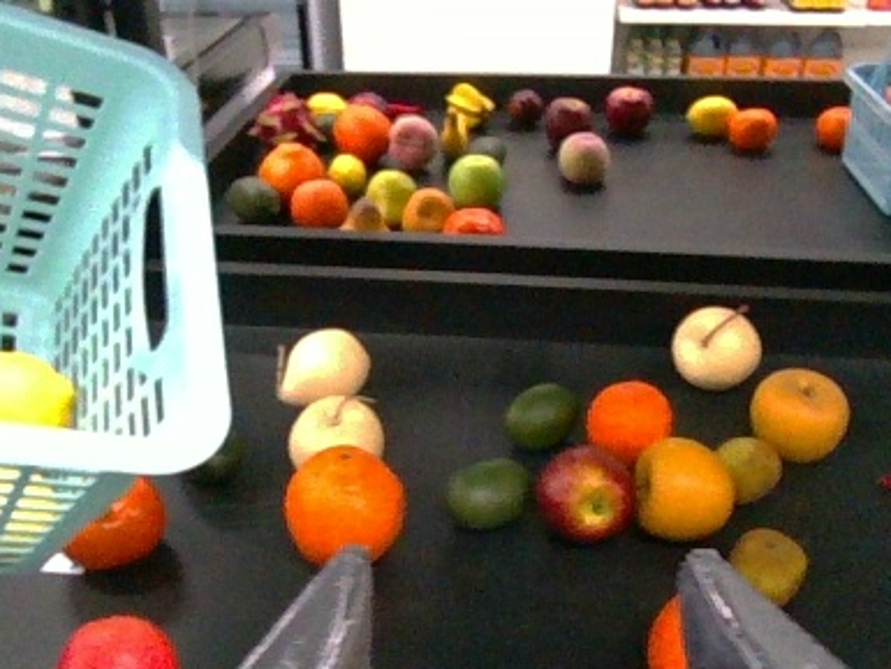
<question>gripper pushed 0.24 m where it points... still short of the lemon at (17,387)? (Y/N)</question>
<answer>Y</answer>
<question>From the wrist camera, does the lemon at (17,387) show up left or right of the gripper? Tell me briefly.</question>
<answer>Left, that's it.</answer>
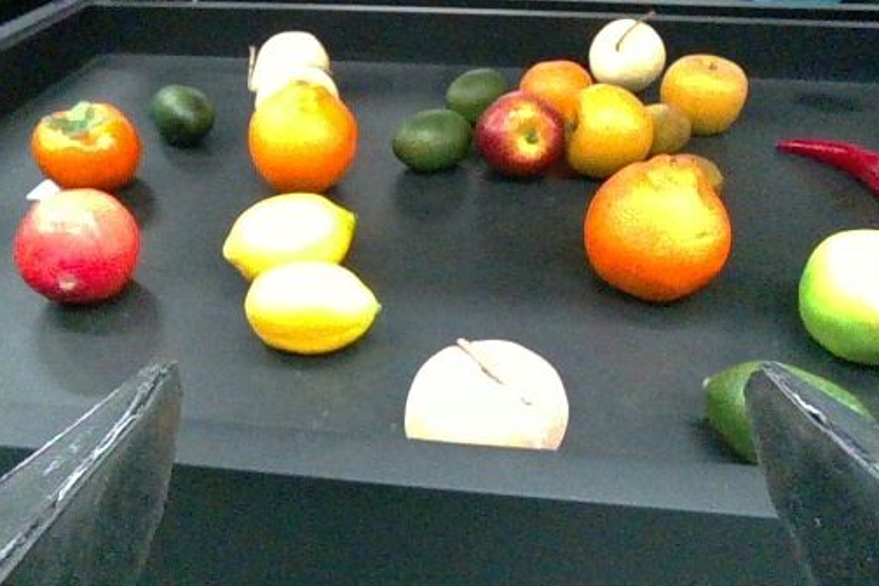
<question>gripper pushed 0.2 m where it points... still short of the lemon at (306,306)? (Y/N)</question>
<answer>Y</answer>
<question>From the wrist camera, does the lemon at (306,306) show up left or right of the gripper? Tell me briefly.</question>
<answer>Left, that's it.</answer>
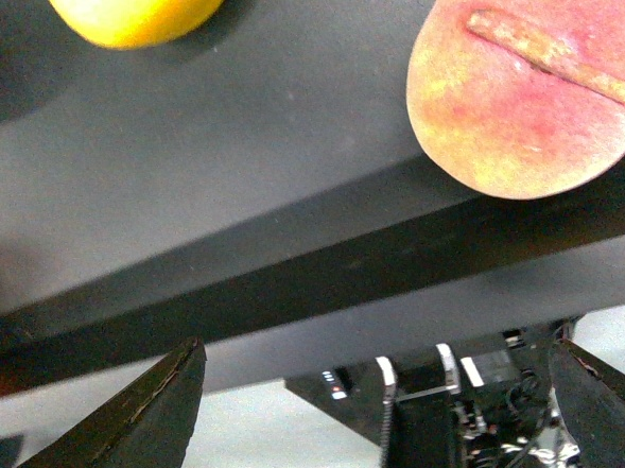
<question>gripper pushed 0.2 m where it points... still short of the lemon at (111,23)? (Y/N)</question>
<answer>N</answer>
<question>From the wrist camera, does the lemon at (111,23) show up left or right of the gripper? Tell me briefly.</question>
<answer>Left, that's it.</answer>
